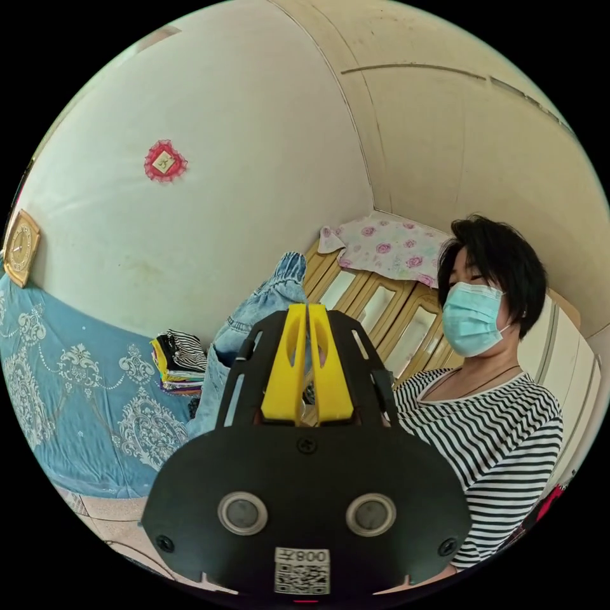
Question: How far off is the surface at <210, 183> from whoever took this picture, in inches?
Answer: I'd estimate 39.6 inches.

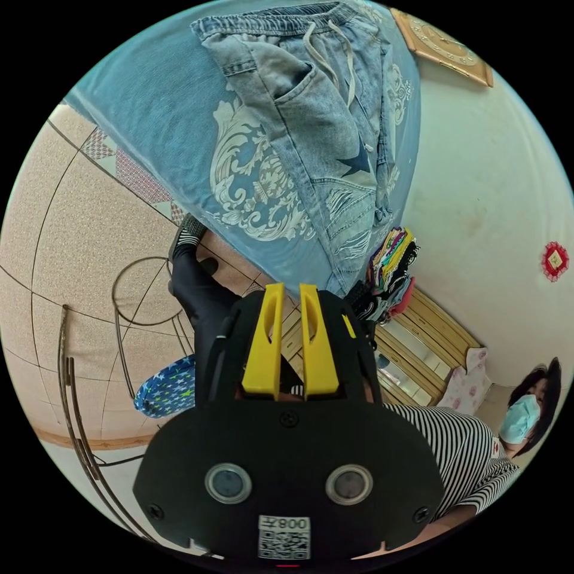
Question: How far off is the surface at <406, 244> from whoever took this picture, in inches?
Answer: I'd estimate 39.5 inches.

